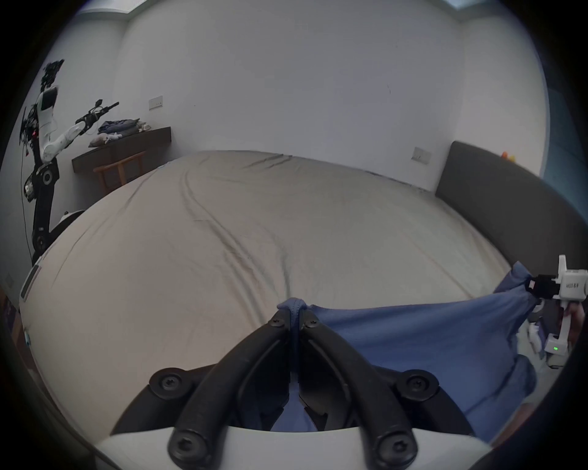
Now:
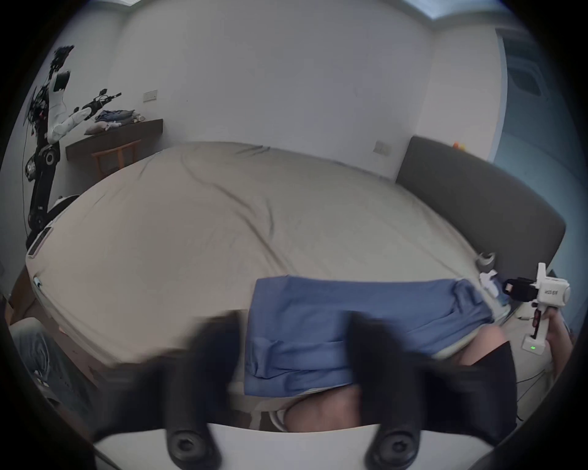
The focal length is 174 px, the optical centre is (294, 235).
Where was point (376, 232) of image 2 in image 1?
[435, 296]
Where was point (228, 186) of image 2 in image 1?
[226, 224]
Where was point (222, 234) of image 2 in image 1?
[203, 335]
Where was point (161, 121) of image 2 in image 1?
[168, 129]
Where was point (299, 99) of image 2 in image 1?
[322, 98]
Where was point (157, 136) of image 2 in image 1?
[164, 146]
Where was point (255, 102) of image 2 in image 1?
[272, 103]
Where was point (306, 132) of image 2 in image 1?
[333, 137]
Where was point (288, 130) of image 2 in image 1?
[312, 135]
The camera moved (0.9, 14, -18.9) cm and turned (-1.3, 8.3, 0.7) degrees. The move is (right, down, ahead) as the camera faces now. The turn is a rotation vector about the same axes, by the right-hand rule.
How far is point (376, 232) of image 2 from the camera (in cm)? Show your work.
In image 1: (435, 296)
Lens distortion: too large to triangulate
Depth ≈ 52.8 cm
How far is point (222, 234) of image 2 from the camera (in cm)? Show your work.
In image 1: (203, 335)
Lens distortion: too large to triangulate
Depth ≈ 36.9 cm
